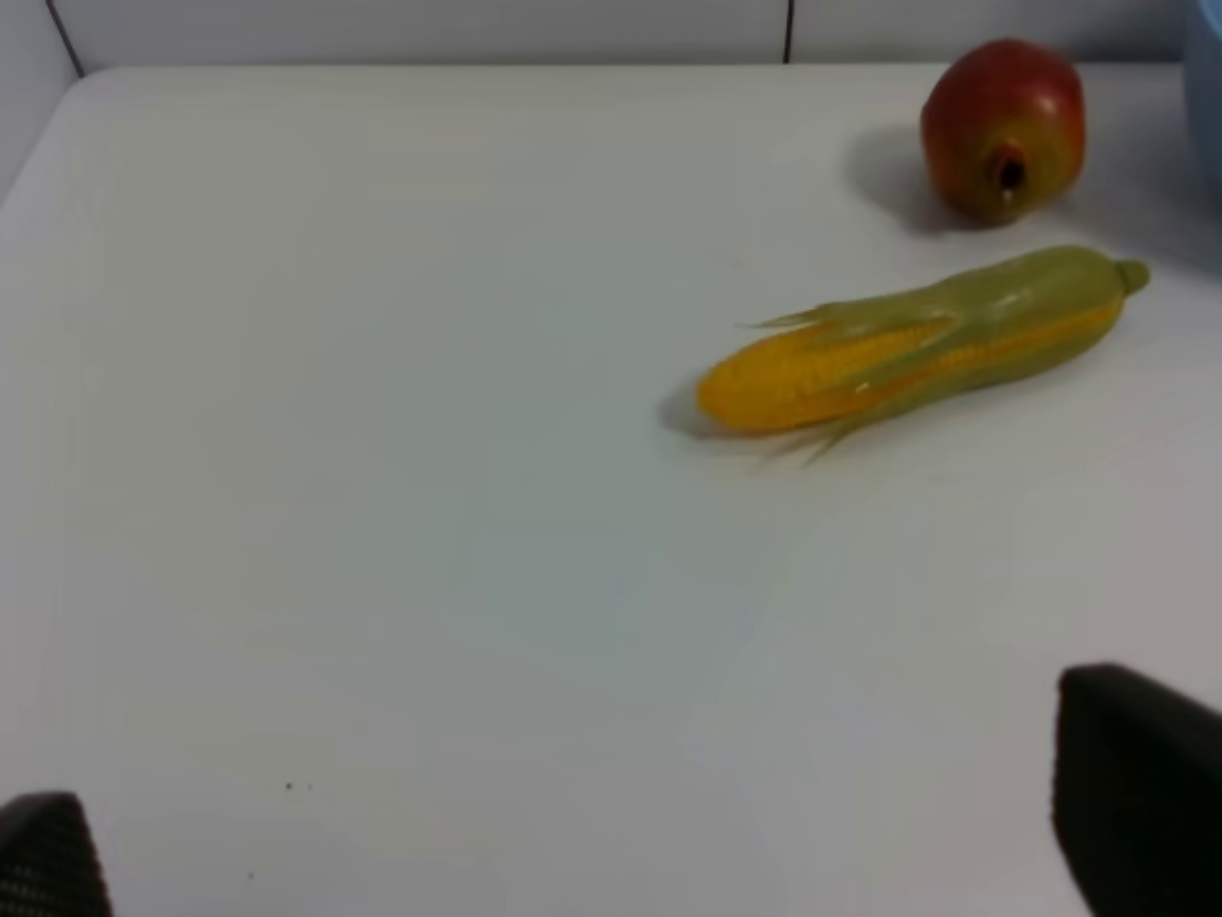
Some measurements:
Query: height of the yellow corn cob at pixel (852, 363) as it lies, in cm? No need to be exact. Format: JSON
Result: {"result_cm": 4}
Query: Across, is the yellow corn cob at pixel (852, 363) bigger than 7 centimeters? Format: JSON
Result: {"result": false}
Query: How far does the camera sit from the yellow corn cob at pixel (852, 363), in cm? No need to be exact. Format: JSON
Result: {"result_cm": 41}
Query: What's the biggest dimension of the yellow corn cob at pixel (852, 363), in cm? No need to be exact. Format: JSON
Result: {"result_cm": 19}
